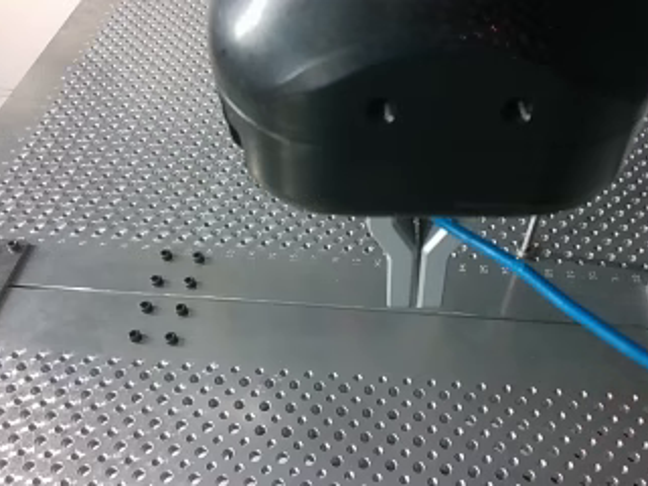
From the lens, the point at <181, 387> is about 19.6 inches away.
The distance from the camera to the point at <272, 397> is 19.1 inches.
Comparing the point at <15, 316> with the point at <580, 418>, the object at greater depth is the point at <15, 316>.
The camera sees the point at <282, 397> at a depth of 19.1 inches.
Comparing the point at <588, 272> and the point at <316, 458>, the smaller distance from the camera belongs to the point at <316, 458>.
